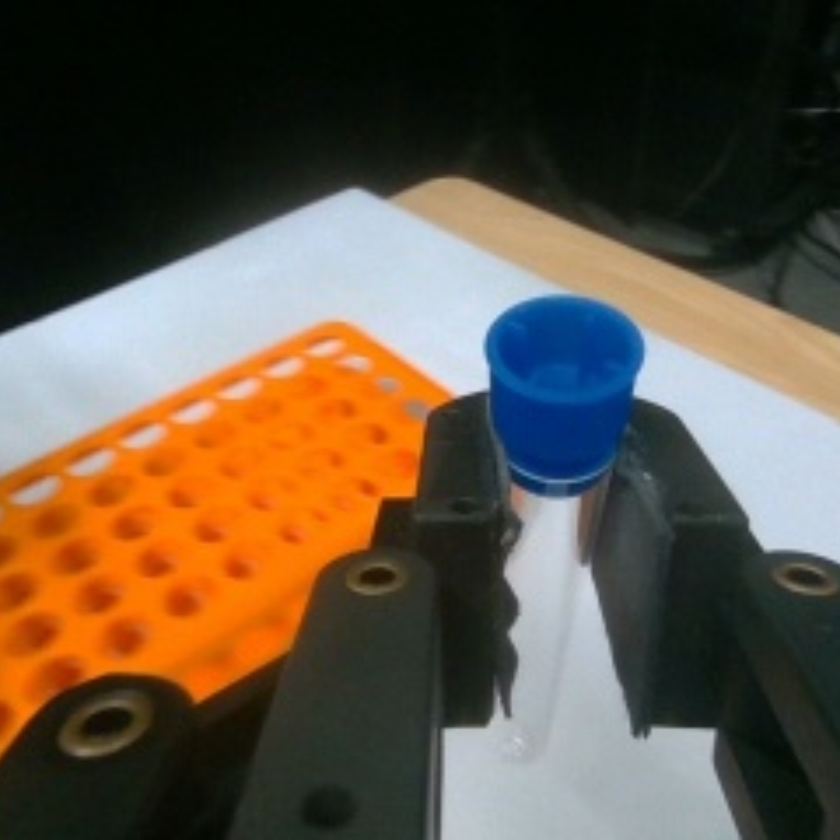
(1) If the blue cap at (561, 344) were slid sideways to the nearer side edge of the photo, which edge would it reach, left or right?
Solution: right
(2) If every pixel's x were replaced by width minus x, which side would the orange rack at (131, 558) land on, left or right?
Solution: right
